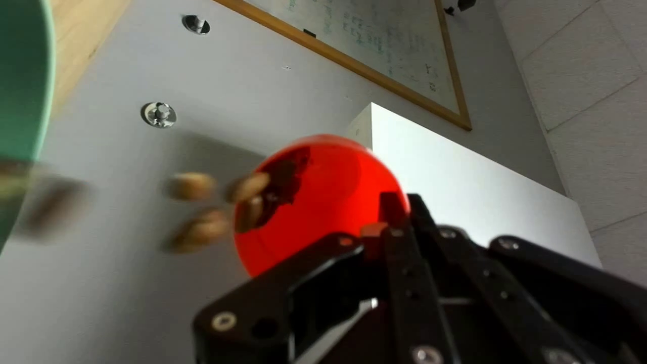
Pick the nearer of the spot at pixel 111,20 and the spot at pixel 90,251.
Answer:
the spot at pixel 111,20
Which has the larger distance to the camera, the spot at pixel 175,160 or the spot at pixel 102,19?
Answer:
the spot at pixel 175,160
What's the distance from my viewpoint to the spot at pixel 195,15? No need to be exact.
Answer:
approximately 95 centimetres
